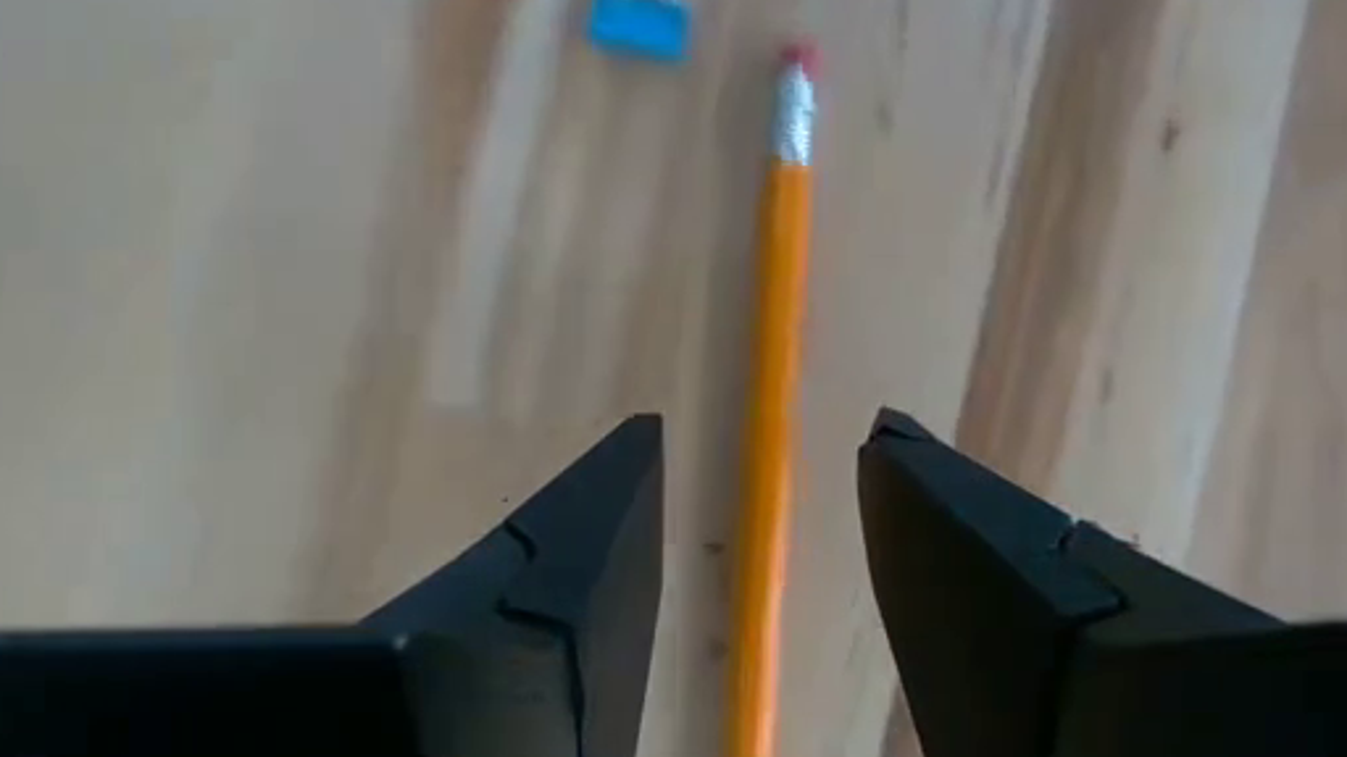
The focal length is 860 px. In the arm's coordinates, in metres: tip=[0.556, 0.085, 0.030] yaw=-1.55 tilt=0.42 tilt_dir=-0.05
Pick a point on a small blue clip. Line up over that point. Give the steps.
Small blue clip: pixel (635, 22)
Spot straight below the gripper: (759, 438)
Gap right in the image ≈ -0.020 m
Gap up in the image ≈ 0.063 m
Image right, in the arm's axes = (cos(yaw), sin(yaw)) = (cos(-1.55), sin(-1.55)) = (0.021, -1.000)
Image up, in the arm's axes = (-sin(yaw), cos(yaw)) = (1.000, 0.021)
Move = gap right · image right + gap up · image up = -0.020 · (0.021, -1.000) + 0.063 · (1.000, 0.021) = (0.063, 0.021) m
Target = tip + move = (0.556, 0.085) + (0.063, 0.021) = (0.619, 0.106) m
Distance to move = √(0.063² + 0.021²) = 0.066 m
Lined up already (within 0.02 m)? 0.066 ≥ 0.02, so no
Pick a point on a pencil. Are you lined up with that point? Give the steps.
Pencil: pixel (761, 408)
Spot straight below the gripper: (759, 438)
Gap right in the image ≈ 0.000 m
Gap up in the image ≈ 0.004 m
Image right, in the arm's axes = (cos(yaw), sin(yaw)) = (cos(-1.55), sin(-1.55)) = (0.021, -1.000)
Image up, in the arm's axes = (-sin(yaw), cos(yaw)) = (1.000, 0.021)
Move = gap right · image right + gap up · image up = 0.000 · (0.021, -1.000) + 0.004 · (1.000, 0.021) = (0.004, 0.000) m
Target = tip + move = (0.556, 0.085) + (0.004, 0.000) = (0.560, 0.085) m
Distance to move = √(0.004² + 0.000²) = 0.004 m
Lined up (within 0.02 m)? 0.004 < 0.02, so yes
